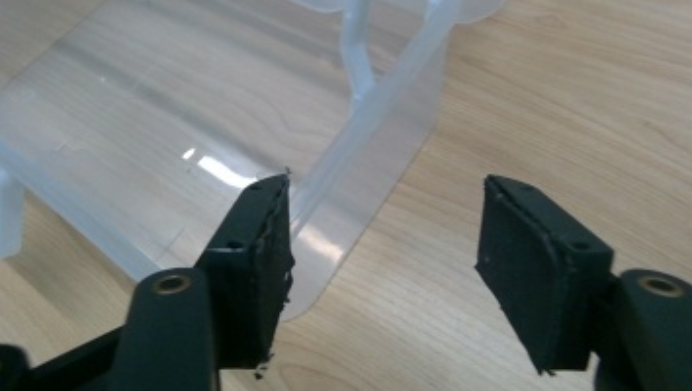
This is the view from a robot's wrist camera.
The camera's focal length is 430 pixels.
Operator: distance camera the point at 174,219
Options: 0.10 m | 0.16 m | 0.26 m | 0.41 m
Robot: 0.26 m
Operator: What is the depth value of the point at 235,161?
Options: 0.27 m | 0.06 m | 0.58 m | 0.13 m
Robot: 0.27 m
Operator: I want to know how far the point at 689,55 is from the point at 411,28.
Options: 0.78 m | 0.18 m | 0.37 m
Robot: 0.18 m
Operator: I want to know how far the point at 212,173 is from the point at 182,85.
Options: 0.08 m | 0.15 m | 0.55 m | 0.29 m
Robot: 0.08 m
